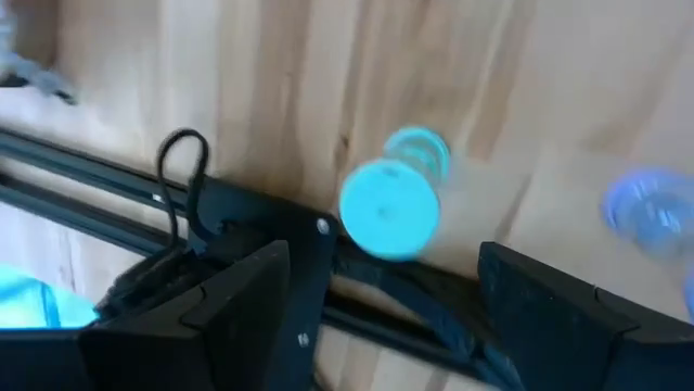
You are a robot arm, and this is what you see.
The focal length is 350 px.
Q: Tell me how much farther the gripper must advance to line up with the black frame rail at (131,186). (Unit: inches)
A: 7.6 inches
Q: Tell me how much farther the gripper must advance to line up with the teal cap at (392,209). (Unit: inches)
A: 1.7 inches
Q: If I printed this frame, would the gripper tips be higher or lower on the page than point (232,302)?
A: Higher
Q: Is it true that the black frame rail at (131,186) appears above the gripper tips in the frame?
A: Yes
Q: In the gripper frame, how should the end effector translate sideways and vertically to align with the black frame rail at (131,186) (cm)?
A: Left 20.2 centimetres, down 3.9 centimetres
